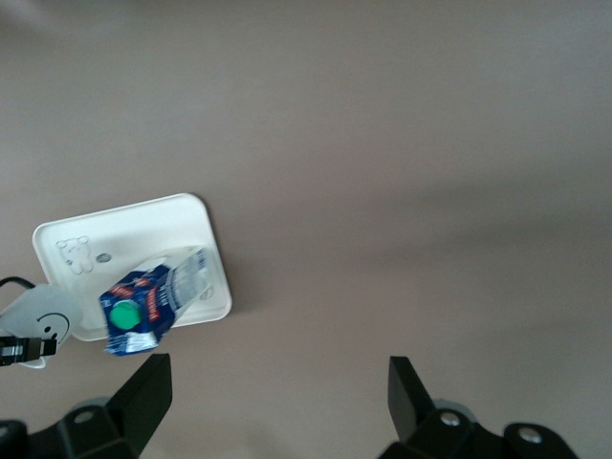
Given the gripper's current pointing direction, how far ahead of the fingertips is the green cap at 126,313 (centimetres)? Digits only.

26.2

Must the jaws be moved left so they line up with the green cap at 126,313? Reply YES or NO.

YES.

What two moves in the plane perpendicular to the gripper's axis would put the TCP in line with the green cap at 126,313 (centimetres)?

left: 19.9 and down: 6.7

